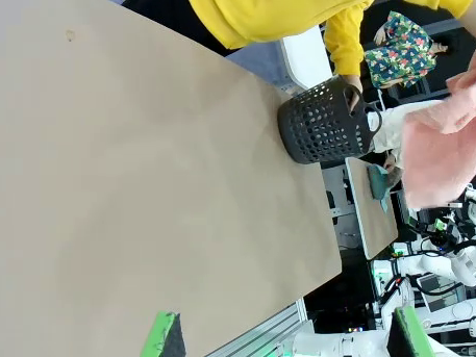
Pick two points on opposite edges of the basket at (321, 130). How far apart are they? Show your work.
Actual span ≈ 20.4 cm
Opposite edges: (312, 88), (345, 157)
Span in pixels = √((345 − 312)² + (157 − 88)²) = 76 px
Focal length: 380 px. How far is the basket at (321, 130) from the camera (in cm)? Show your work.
Distance = focal length × actual span / span in pixels = 380 × 20.4 / 76 = 102.0 cm
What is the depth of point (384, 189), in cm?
263.1
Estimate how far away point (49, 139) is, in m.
0.387
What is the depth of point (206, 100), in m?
0.719
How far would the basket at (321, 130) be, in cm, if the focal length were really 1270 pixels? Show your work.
Distance = focal length × actual span / span in pixels = 1270 × 20.4 / 76 = 340.9 cm
